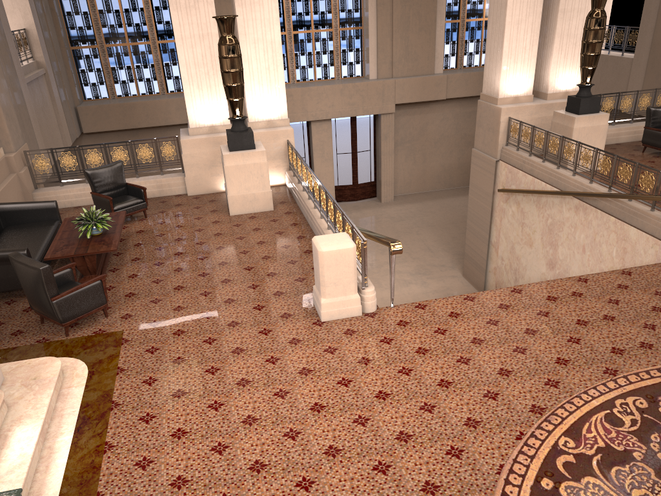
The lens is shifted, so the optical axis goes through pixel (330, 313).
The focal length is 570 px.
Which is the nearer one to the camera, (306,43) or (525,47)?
(525,47)

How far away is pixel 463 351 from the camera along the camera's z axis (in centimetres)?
538

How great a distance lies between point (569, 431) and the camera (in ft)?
14.3

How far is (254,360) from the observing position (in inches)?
214

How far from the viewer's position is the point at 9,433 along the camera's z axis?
4440 millimetres

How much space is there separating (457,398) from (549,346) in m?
1.23

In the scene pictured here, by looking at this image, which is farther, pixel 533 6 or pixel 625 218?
pixel 533 6

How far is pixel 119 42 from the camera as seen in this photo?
15.3 m

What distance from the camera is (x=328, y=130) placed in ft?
55.5

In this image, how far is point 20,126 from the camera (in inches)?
403

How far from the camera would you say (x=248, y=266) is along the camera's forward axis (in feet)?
24.0

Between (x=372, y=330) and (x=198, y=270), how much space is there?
2691 millimetres

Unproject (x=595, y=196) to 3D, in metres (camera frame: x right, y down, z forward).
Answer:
(3.79, -1.68, 8.13)

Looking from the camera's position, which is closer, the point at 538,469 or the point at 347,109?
the point at 538,469

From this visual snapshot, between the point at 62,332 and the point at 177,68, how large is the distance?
1220 centimetres

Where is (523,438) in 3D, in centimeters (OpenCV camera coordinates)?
(147, 95, 432)

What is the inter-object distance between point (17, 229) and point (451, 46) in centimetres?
1430

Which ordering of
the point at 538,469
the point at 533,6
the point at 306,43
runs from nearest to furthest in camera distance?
the point at 538,469, the point at 533,6, the point at 306,43

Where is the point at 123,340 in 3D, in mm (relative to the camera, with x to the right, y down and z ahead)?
(-2130, 282, 5856)

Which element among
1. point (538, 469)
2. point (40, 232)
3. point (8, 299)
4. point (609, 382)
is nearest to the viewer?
point (538, 469)

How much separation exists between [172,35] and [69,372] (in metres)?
13.1

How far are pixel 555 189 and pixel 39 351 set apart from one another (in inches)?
314

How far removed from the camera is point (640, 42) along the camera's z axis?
13564 mm
